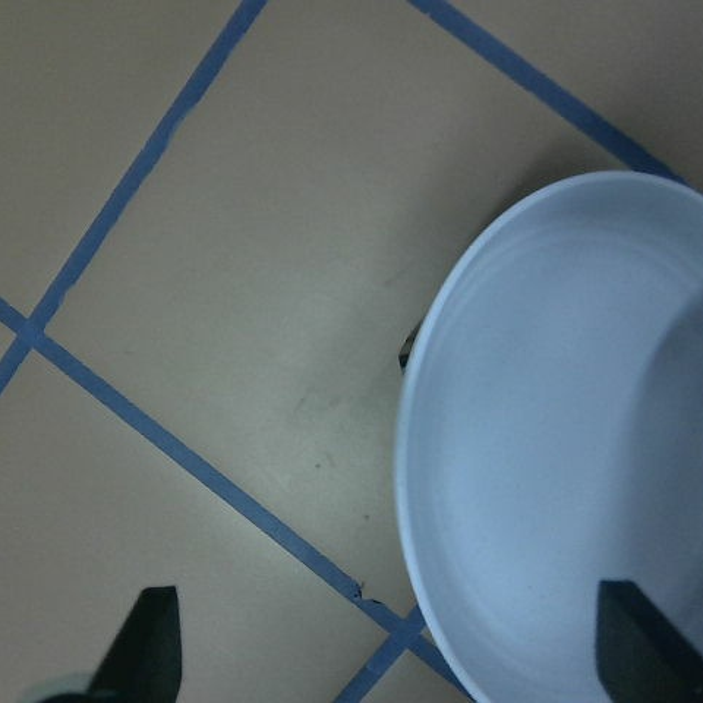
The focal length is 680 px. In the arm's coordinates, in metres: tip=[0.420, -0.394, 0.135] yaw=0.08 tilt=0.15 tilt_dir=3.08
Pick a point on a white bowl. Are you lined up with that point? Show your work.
White bowl: at (598, 410)
Where the gripper would land: (410, 446)
Error right in the image ≈ 0.081 m
Error up in the image ≈ 0.019 m
Image right, in the arm's axes = (cos(yaw), sin(yaw)) = (cos(0.08), sin(0.08)) = (0.997, 0.080)
Image up, in the arm's axes = (-sin(yaw), cos(yaw)) = (-0.080, 0.997)
Move = error right × image right + error up × image up = 0.081 × (0.997, 0.080) + 0.019 × (-0.080, 0.997) = (0.079, 0.025) m
Goal = tip + move = (0.420, -0.394) + (0.079, 0.025) = (0.499, -0.369) m
Distance to move = √(0.079² + 0.025²) = 0.083 m
Lined up (within 0.02 m)? 0.083 ≥ 0.02, so no
